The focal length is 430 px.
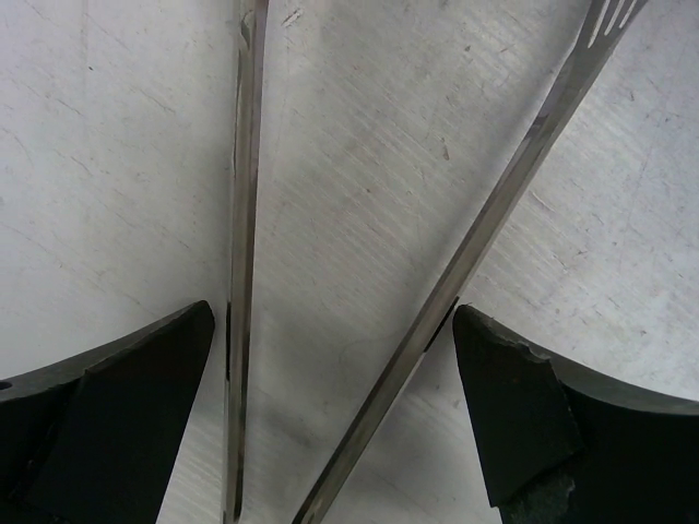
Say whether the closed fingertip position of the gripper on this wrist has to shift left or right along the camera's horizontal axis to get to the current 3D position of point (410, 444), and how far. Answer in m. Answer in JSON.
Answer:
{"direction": "right", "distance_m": 0.029}

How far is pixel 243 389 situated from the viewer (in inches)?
6.20

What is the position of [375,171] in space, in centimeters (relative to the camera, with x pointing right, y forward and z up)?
(0.9, 14.5, 3.3)

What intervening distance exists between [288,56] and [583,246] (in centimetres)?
12.0

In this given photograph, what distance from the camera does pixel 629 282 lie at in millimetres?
151

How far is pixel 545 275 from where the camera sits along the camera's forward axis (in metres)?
0.151

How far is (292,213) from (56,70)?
0.091 meters

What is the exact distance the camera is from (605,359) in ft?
0.510

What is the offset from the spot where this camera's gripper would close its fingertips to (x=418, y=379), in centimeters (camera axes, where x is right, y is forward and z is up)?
(3.2, 0.7, -2.4)

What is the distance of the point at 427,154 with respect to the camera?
5.67 inches

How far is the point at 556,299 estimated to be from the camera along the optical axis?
15.2cm

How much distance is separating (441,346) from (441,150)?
0.226 ft

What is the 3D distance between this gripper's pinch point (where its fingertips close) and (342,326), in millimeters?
7

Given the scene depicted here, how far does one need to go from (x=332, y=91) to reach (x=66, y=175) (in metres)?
0.096

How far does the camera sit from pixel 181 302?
153 mm

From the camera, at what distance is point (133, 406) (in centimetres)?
9.7

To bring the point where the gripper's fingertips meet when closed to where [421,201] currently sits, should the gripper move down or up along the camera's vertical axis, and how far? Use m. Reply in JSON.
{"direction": "up", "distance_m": 0.039}

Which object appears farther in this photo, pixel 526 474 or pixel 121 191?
pixel 121 191

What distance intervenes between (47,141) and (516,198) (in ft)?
0.528

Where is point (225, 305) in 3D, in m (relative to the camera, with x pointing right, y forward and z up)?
(-0.044, 0.153, -0.013)

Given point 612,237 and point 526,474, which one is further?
point 612,237

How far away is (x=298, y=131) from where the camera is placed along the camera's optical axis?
0.143m

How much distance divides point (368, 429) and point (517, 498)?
7.1 centimetres

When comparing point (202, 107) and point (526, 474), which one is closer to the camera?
point (526, 474)

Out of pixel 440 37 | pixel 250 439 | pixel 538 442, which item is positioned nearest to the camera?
pixel 538 442

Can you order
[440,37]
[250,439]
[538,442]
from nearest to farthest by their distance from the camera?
[538,442]
[440,37]
[250,439]

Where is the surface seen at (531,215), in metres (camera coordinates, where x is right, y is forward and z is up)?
(0.063, 0.147, 0.018)
